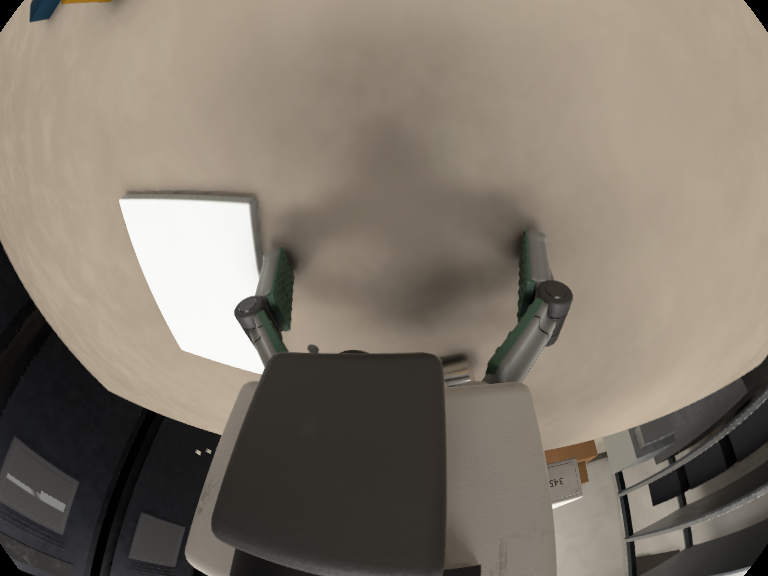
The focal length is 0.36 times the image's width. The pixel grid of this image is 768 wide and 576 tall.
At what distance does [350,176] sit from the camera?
0.440ft

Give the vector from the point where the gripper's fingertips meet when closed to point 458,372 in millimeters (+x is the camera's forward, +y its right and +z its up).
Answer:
(45, 47, -85)

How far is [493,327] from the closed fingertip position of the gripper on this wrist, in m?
0.093

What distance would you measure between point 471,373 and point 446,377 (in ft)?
0.073

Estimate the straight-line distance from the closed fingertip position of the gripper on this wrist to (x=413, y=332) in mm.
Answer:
71

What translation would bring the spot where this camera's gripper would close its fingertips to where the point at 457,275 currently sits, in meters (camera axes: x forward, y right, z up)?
(0.010, 0.035, -0.012)

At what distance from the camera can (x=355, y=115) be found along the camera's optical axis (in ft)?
0.373

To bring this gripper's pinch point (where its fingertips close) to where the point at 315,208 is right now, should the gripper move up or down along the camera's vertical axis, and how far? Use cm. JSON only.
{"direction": "up", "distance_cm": 2.4}

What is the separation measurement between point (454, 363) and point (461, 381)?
18mm

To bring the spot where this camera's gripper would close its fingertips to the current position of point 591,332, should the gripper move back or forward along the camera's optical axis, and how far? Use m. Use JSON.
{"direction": "forward", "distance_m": 0.031}

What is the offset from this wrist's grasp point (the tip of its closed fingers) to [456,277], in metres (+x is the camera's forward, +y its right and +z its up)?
(0.011, 0.035, -0.013)

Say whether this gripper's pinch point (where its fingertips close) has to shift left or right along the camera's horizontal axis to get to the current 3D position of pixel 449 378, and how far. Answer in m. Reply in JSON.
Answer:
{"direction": "right", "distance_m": 0.041}

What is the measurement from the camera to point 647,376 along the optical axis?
0.231 m

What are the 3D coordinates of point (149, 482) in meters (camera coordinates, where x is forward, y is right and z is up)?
(0.849, -1.271, -1.054)

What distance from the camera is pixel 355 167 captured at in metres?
0.131

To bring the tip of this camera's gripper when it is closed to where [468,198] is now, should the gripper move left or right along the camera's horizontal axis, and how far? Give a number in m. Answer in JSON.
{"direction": "right", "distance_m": 0.034}

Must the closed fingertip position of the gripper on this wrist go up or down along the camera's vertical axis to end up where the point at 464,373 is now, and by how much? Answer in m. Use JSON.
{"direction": "down", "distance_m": 0.085}

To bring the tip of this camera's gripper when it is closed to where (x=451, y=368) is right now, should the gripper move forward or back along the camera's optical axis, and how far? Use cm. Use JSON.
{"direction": "forward", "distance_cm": 5.0}

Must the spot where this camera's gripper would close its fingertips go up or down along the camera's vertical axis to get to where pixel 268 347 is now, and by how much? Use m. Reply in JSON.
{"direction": "down", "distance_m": 0.042}
